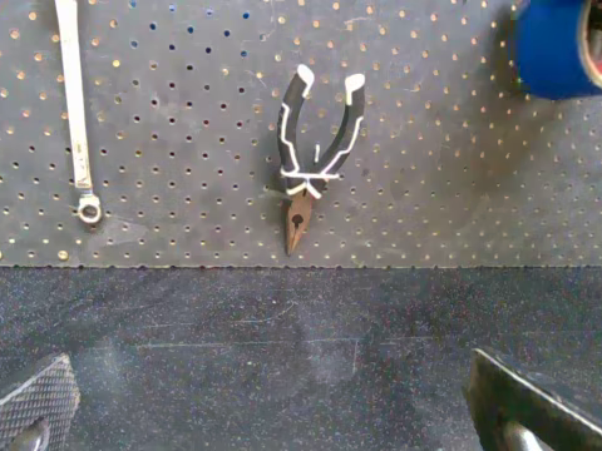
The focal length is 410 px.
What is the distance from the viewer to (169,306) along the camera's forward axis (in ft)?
1.035

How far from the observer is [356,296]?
0.365 m

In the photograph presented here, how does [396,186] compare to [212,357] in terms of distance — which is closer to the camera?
[212,357]

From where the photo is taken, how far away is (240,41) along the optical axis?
0.290 m

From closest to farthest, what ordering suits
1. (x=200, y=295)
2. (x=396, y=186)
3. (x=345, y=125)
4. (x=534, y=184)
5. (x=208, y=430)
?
(x=208, y=430)
(x=345, y=125)
(x=200, y=295)
(x=396, y=186)
(x=534, y=184)

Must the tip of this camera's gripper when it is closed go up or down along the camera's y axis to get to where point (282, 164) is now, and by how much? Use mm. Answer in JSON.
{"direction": "up", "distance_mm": 82}

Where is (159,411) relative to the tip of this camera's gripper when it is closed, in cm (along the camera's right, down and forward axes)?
(-7.6, 7.7, 14.3)

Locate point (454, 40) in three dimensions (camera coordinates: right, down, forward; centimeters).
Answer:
(11.7, -14.3, 32.5)

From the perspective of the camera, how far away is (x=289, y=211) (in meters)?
0.350

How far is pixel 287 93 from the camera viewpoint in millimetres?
280

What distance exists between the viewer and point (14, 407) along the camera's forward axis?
0.227 feet

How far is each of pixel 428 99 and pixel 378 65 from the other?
0.055 meters

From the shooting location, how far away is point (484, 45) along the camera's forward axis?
0.334 metres

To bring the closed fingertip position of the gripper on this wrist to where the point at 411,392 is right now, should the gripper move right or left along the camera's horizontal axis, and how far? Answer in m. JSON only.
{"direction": "right", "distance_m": 0.084}

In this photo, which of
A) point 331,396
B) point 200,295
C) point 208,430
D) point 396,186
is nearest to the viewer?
point 208,430

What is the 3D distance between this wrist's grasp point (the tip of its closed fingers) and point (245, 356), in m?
0.201

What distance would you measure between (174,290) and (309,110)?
0.183 metres

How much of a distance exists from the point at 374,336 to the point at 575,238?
0.883ft

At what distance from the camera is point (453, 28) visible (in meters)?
0.321

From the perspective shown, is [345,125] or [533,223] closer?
[345,125]

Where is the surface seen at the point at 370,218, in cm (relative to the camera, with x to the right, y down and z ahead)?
(6.3, -0.6, 38.3)

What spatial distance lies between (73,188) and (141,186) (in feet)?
0.173

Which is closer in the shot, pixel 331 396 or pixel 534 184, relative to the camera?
pixel 331 396

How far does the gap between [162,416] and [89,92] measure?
228mm

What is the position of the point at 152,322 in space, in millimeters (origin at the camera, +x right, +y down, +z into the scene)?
(-113, 74, 298)

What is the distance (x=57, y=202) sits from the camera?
30.8 cm

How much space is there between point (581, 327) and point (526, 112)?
0.640 feet
